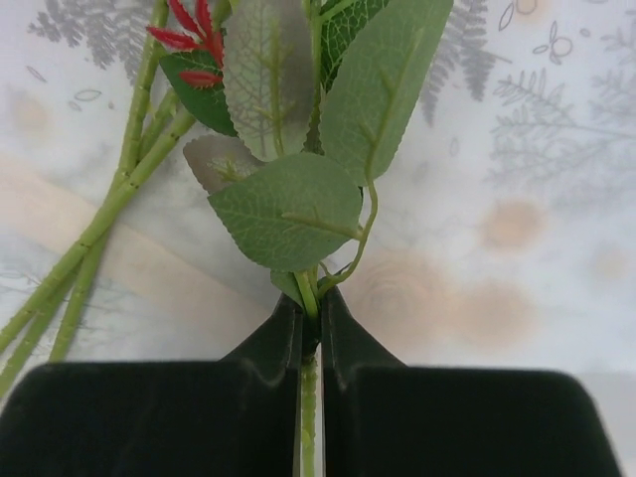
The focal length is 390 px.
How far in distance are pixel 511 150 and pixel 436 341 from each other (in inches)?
3.22

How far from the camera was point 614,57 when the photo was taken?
0.14m

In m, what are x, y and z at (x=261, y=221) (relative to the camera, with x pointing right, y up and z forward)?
(-0.013, 0.005, 0.092)

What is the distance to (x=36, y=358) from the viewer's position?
0.16 meters

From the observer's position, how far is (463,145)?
0.470 feet

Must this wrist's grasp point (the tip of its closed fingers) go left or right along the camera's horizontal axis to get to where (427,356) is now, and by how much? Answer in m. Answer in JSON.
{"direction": "right", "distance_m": 0.048}

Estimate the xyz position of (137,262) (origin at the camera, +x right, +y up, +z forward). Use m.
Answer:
(-0.071, -0.008, 0.153)

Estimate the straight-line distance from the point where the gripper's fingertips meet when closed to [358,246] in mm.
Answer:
25

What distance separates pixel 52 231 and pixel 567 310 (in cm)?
21.1

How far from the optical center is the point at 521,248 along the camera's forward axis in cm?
15.5

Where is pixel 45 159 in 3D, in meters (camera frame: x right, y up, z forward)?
(-0.100, 0.031, 0.142)

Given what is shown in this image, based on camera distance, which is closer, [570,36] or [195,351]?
[570,36]

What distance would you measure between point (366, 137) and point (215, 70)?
0.05 metres

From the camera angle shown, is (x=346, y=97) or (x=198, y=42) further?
(x=198, y=42)

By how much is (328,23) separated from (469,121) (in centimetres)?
7.0

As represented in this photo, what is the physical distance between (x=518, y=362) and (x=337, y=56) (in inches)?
5.81

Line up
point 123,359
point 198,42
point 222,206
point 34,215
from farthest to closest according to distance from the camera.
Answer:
point 123,359
point 34,215
point 198,42
point 222,206

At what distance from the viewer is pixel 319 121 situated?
0.322 ft

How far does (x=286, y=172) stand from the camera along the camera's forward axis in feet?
0.29

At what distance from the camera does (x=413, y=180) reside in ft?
0.48

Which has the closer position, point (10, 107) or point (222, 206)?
point (222, 206)

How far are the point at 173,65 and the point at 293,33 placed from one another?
1.98 inches

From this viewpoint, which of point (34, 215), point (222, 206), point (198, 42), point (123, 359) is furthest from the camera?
point (123, 359)

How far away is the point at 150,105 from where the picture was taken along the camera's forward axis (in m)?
0.14

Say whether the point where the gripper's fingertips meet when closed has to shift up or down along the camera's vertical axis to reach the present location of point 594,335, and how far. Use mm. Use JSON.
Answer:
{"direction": "down", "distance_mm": 21}

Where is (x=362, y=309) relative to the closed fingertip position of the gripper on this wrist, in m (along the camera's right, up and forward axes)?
(0.019, -0.008, 0.011)

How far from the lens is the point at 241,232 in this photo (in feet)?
0.30
